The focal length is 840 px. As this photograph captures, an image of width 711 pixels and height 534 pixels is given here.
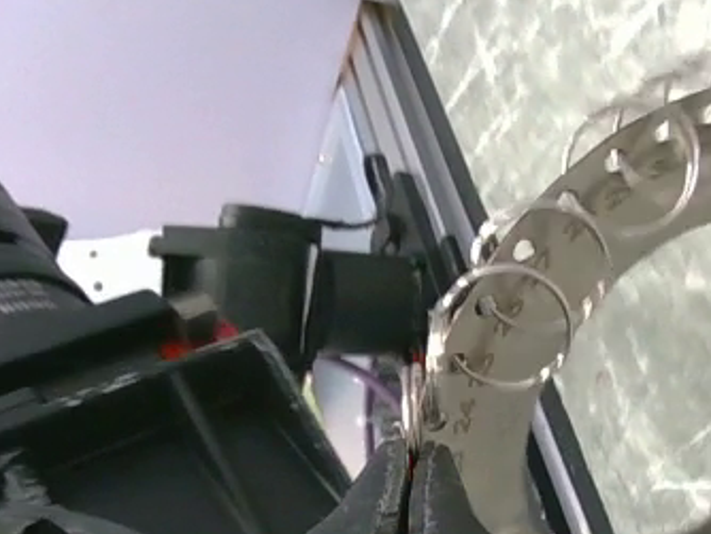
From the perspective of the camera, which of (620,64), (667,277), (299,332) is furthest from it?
(299,332)

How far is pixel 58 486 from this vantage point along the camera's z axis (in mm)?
177

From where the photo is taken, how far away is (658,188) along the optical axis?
138mm

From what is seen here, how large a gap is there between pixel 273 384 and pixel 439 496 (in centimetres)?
9.6

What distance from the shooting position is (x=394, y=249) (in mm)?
544

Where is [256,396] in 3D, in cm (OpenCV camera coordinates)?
(-2.3, 3.1, 20.2)

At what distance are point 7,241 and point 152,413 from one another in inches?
3.29

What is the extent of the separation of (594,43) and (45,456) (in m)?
0.28

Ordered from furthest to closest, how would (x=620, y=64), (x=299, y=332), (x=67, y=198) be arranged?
(x=67, y=198)
(x=299, y=332)
(x=620, y=64)

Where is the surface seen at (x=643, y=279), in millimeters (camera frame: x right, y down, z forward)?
(110, 5, 312)

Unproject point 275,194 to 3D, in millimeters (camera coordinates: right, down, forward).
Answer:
(-73, -66, 807)

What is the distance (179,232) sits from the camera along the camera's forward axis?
450 mm

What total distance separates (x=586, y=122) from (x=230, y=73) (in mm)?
413

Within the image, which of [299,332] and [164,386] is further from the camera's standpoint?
[299,332]

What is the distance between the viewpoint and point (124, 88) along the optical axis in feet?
2.33

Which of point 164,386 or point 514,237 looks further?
point 164,386

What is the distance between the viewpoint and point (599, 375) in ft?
1.09

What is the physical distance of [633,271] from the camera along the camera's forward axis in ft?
1.04

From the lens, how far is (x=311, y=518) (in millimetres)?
178

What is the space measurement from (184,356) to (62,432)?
0.03m

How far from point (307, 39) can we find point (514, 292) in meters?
0.60

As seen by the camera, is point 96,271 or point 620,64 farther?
point 96,271

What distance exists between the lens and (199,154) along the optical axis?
30.08 inches
